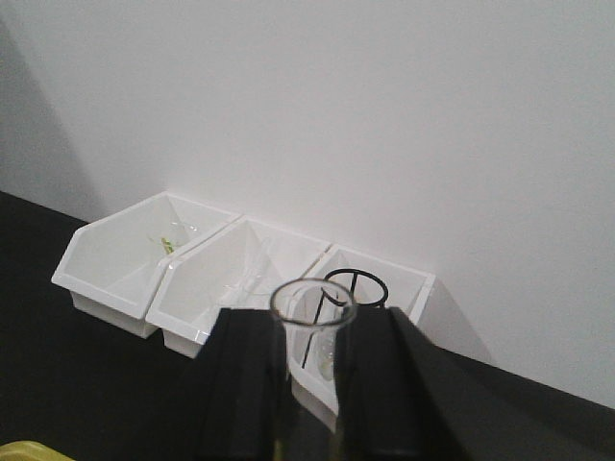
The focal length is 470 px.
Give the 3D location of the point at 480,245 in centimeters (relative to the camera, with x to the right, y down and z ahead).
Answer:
(23.7, 3.8, 63.5)

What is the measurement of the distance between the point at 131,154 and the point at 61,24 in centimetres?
23.9

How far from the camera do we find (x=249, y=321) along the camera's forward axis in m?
0.116

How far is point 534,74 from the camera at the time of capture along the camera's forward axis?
0.544 metres

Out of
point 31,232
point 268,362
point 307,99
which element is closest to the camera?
point 268,362

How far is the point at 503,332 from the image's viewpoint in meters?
0.663

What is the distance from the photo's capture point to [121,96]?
79.8 centimetres

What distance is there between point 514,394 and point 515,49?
44.2cm

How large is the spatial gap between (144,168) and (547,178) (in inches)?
24.80

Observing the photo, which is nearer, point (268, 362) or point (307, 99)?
point (268, 362)

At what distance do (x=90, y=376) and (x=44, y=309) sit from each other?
16.5 cm

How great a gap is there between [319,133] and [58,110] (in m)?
0.513

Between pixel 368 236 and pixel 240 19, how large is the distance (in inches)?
14.11

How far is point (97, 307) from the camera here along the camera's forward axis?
0.660m

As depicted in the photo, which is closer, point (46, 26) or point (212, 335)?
point (212, 335)

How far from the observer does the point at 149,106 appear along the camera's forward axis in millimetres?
781

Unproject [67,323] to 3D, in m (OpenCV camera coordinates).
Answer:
(-0.327, 0.147, 0.663)

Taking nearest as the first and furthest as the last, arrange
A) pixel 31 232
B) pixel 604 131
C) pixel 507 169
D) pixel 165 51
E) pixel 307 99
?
1. pixel 604 131
2. pixel 507 169
3. pixel 307 99
4. pixel 165 51
5. pixel 31 232

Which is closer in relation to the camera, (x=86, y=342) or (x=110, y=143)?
(x=86, y=342)

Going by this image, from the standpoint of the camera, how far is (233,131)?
0.731 m

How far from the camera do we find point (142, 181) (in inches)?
33.26

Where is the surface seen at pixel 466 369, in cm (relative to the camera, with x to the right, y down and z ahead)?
(23.1, 21.6, 67.4)

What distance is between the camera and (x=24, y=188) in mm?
983
